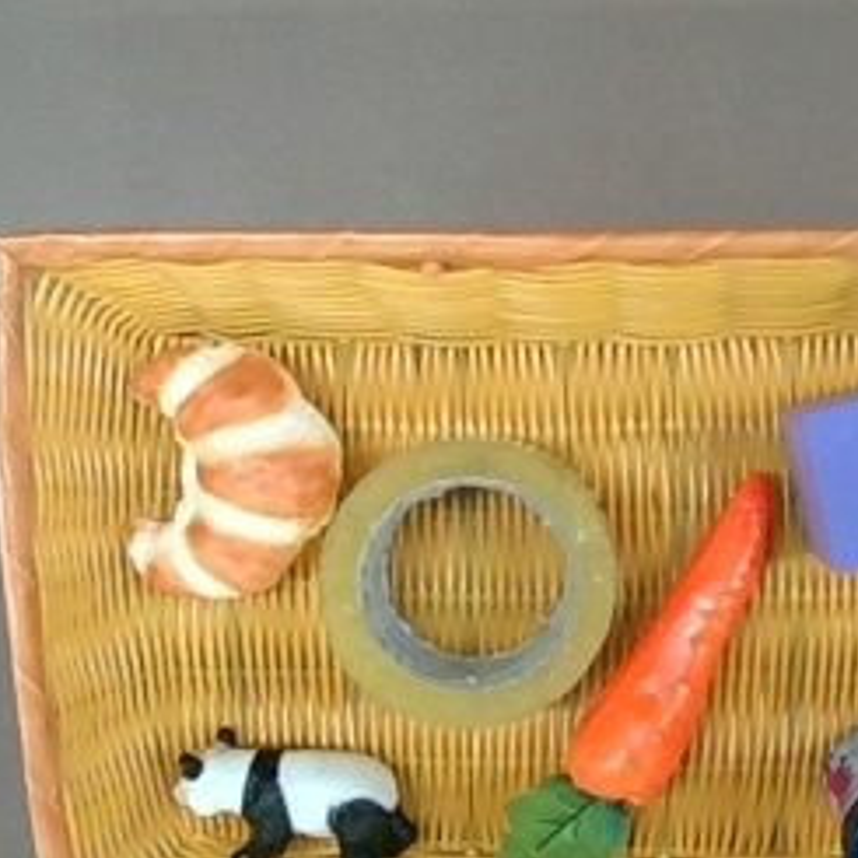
In this frame rotated by 180 degrees, is the tape to the right or left of the croissant?
left
If the basket @ (642, 358) were tagged 'large' and the tape tagged 'small', would the tags be wrong?
no
When grasped by the same hand, would the basket @ (642, 358) stick out further from the fingers than the tape?
yes
Rejecting the object shown higher in the frame, which of the croissant or the tape would be chosen?
the tape
Which would survive longer if the image were gradually cropped from the left: the croissant or the tape?
the tape
Rotate this image 180 degrees: would the croissant then appear higher than the tape?
no
